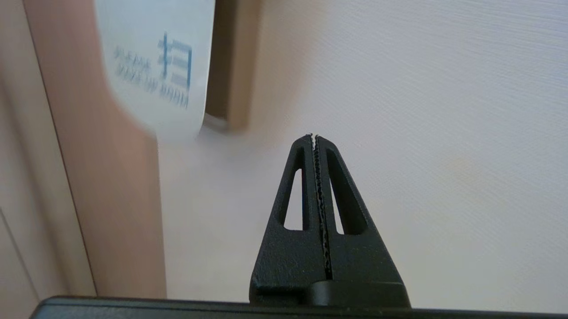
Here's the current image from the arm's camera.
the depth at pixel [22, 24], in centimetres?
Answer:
40.5 cm.
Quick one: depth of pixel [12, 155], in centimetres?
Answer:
44.2 cm.
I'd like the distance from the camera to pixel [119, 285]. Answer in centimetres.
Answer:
61.1 cm.
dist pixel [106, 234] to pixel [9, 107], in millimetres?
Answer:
254 mm.
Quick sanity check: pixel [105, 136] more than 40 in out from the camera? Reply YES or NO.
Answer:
NO.
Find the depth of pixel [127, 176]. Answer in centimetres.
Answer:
41.0 cm.
